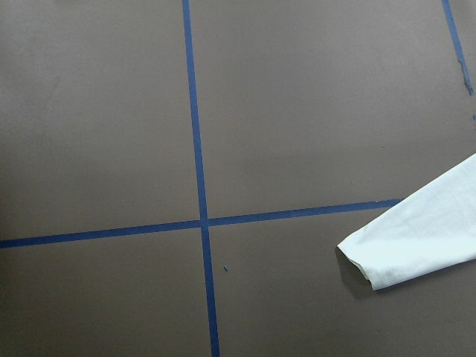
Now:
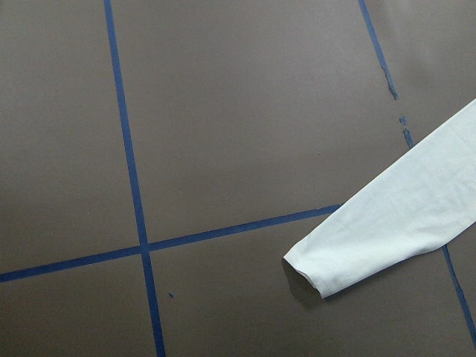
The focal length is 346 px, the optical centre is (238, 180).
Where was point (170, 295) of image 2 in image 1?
[225, 269]
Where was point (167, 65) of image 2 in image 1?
[237, 49]
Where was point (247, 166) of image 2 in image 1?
[308, 152]
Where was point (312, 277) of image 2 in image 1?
[365, 267]
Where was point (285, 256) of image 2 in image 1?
[339, 245]
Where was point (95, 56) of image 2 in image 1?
[170, 37]
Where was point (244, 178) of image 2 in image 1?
[304, 165]
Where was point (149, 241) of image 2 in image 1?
[208, 216]
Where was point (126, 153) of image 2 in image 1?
[192, 132]
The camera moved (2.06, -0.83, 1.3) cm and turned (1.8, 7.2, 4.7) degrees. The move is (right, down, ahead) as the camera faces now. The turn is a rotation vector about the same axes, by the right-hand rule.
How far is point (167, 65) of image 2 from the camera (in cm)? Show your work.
Match in image 1: (237, 49)
Lens distortion: small
Without the rotation = (237, 49) rotated by (-1.8, -7.2, -4.7) degrees = (183, 62)
Shift in x = 183 − 167 = 16 px
Pixels from centre = 183 − 238 = -55 px
Depth = (focal length × move right − pixels from centre × move ahead) ÷ shift = (346 × 2.06 − (-55) × 1.3) ÷ 16 = (712.76 − (-71.5)) ÷ 16 = 784.26 ÷ 16 = 49.0 cm
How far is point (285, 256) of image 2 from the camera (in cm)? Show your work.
Match in image 1: (339, 245)
Lens distortion: small
Without the rotation = (339, 245) rotated by (-1.8, -7.2, -4.7) degrees = (299, 248)
Shift in x = 299 − 285 = 14 px
Pixels from centre = 299 − 238 = 61 px
Depth = (focal length × move right − pixels from centre × move ahead) ÷ shift = (346 × 2.06 − 61 × 1.3) ÷ 14 = (712.76 − 79.3) ÷ 14 = 633.46 ÷ 14 = 45.2 cm
